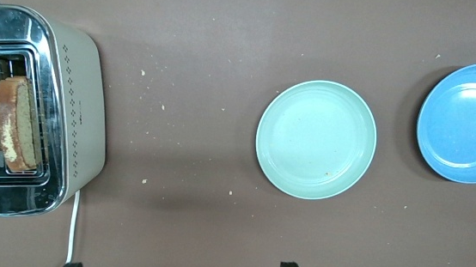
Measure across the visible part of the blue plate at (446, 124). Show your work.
Physical span ≈ 16.7 cm
Edges: (446, 77), (446, 178)
Span in the image = 178 - 77 = 101 px
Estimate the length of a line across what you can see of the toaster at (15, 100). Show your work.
Physical span ≈ 24.3 cm
Edges: (6, 4), (27, 214)
Span in the image = √((27 - 6)² + (214 - 4)²) = 211 px
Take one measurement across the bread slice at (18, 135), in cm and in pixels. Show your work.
Physical span ≈ 9.9 cm
Edges: (12, 78), (22, 170)
Span in the image = √((22 - 12)² + (170 - 78)²) = 93 px
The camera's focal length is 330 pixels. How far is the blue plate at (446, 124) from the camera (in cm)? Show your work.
Depth = focal length · physical span / span in the image = 330 · 16.7 / 101 = 54.6 cm
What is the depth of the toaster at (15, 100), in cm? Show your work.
Depth = focal length · physical span / span in the image = 330 · 24.3 / 211 = 38.0 cm
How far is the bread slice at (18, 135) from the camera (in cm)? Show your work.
Depth = focal length · physical span / span in the image = 330 · 9.9 / 93 = 35.1 cm
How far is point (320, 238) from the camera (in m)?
0.60
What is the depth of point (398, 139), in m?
0.56
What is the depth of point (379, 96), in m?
0.55
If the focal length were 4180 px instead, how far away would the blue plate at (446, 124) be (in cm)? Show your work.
Depth = focal length · physical span / span in the image = 4180 · 16.7 / 101 = 691.1 cm
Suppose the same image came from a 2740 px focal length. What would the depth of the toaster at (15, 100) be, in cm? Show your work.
Depth = focal length · physical span / span in the image = 2740 · 24.3 / 211 = 315.6 cm
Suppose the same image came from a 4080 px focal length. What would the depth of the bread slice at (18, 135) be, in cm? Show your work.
Depth = focal length · physical span / span in the image = 4080 · 9.9 / 93 = 434.3 cm
